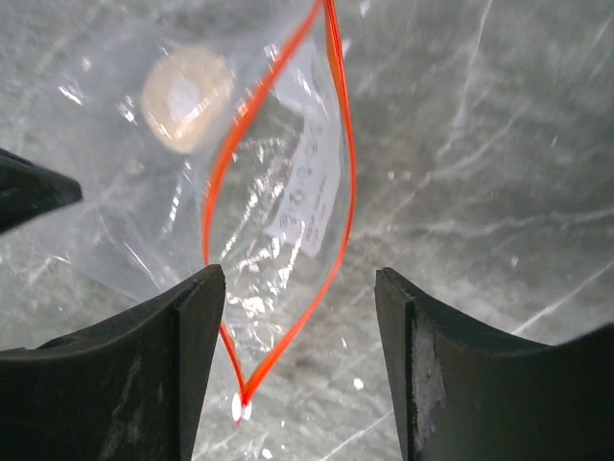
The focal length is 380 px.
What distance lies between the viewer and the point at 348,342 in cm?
26.4

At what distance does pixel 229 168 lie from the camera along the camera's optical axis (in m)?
0.292

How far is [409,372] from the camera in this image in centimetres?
10.0

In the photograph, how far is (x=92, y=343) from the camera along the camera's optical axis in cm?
7.4

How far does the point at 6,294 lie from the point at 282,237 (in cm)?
30.9

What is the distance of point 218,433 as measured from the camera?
299 mm

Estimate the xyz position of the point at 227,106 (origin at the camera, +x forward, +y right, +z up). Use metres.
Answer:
(0.276, -0.063, 0.089)

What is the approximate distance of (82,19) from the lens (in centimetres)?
33.8

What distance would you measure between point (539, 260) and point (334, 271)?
129 millimetres

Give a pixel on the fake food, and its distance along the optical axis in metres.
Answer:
(187, 99), 0.264 metres

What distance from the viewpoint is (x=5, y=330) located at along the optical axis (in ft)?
1.237

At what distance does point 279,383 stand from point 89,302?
19.4cm

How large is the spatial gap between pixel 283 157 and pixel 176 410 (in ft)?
0.675

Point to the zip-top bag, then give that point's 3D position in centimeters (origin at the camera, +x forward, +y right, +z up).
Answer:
[288,222], at (27.7, -1.9, 0.4)

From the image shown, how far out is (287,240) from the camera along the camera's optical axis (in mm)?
278

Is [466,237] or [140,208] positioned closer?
[466,237]

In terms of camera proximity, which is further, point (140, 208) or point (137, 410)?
point (140, 208)

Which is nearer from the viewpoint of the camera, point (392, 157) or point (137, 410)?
point (137, 410)

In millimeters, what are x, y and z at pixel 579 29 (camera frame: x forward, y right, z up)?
(218, 155, 116)
